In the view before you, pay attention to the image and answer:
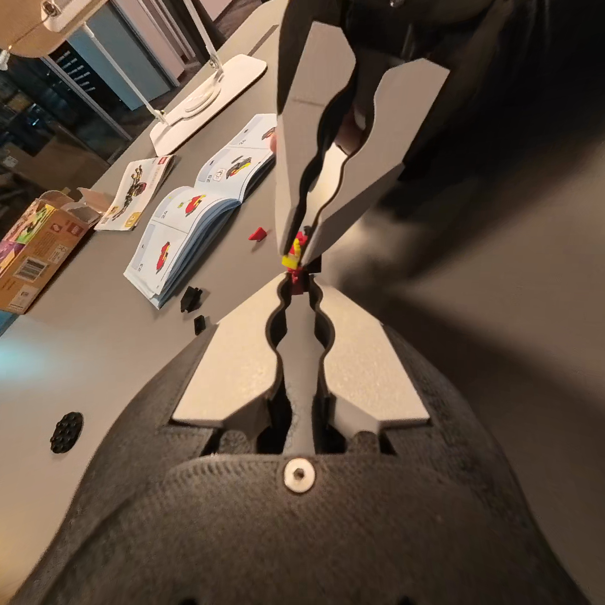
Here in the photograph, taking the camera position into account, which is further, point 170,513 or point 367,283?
point 367,283

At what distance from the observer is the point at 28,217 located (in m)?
0.396

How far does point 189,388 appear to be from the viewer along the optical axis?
0.234 feet

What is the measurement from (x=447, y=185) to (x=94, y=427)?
1.089 ft

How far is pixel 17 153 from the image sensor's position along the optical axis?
262.4 cm

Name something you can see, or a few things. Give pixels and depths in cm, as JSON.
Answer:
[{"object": "round black plate", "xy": [65, 432], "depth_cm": 21.7}, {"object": "grey table", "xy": [98, 353], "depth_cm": 25.5}, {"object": "cardboard box", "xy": [32, 249], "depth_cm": 35.2}, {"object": "yellow brick", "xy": [290, 261], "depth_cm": 13.1}, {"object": "leaflet", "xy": [141, 190], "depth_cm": 37.8}, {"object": "open instruction booklet", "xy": [196, 222], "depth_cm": 24.0}]

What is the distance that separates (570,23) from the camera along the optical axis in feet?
0.468

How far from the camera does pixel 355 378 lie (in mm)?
75

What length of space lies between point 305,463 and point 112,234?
17.19 inches

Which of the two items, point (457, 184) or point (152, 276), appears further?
point (152, 276)

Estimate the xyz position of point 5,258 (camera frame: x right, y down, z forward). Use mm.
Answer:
(-418, -62, 357)

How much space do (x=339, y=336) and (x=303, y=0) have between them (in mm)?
148

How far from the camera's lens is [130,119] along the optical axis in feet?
11.792

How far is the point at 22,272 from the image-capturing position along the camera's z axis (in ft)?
1.156

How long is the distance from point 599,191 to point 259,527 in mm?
212

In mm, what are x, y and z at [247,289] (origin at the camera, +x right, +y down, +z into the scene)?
(-45, -11, 210)

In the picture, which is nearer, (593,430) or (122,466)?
(122,466)

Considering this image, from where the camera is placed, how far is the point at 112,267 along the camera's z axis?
0.322m
